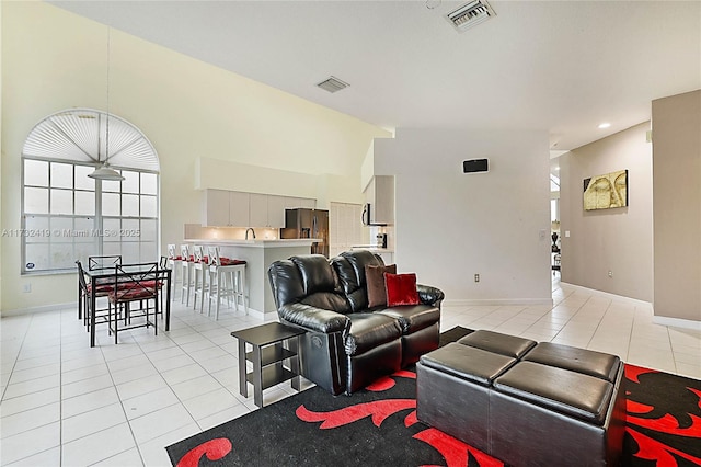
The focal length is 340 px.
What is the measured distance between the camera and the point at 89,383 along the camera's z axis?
8.75 ft

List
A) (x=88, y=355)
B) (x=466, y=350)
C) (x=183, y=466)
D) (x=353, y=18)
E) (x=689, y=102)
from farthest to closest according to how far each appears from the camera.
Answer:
(x=689, y=102), (x=88, y=355), (x=353, y=18), (x=466, y=350), (x=183, y=466)

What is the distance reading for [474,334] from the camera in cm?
252

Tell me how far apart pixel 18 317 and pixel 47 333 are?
4.58 feet

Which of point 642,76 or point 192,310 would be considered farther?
point 192,310

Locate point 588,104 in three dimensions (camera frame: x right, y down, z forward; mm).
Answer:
(3200, -1729, 4500)

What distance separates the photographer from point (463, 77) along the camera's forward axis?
373 cm

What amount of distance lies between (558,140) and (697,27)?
334 cm

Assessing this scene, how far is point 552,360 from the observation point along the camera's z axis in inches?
79.6

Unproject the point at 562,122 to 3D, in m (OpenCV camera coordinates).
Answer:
(3.26, -1.71, 5.15)

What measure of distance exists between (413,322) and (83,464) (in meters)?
2.30

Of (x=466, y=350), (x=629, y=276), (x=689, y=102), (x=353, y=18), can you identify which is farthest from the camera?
(x=629, y=276)

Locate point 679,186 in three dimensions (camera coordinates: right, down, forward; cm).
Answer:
(420, -59, 428)

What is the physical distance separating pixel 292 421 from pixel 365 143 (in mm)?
9276

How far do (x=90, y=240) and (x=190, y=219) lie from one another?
166cm

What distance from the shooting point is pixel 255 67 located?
3.49m

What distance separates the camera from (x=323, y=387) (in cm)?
246

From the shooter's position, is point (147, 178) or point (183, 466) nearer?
point (183, 466)

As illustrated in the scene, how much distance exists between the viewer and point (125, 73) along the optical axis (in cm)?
593

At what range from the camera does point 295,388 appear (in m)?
2.55

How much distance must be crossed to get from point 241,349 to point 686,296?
537 centimetres

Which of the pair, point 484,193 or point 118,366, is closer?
point 118,366

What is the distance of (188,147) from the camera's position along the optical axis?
22.3ft
